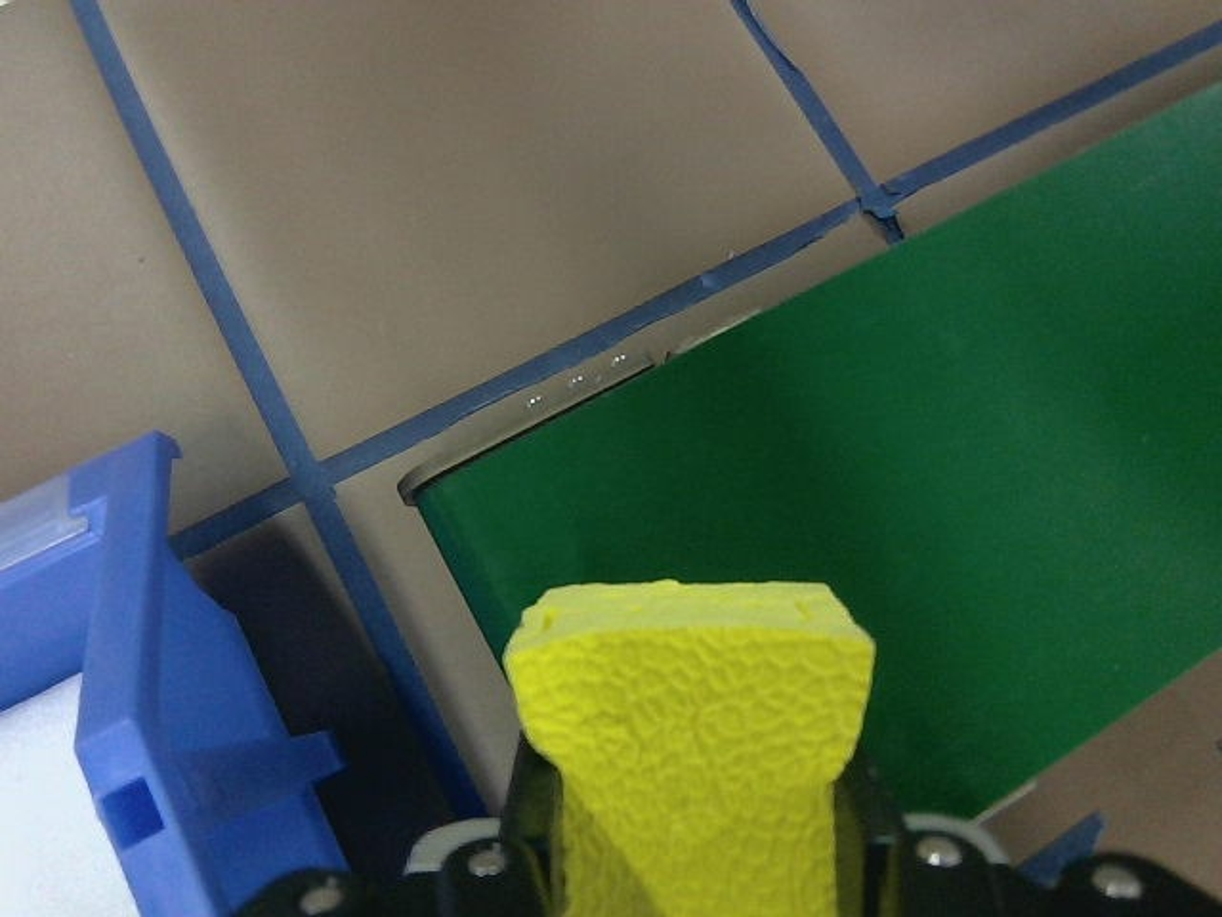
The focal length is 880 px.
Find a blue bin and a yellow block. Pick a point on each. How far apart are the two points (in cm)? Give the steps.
Blue bin: at (197, 774), depth: about 17.7 cm
Yellow block: at (694, 711), depth: about 14.1 cm
Gap in the image plane: about 9.9 cm
Depth gap = 17.7 - 14.1 = 3.6 cm
Distance = sqrt(gap in the image plane^2 + depth gap^2) = sqrt(9.9^2 + 3.6^2) = 10.5 cm
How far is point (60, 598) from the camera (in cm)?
24.5
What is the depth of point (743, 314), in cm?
34.1
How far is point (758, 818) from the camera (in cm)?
14.3
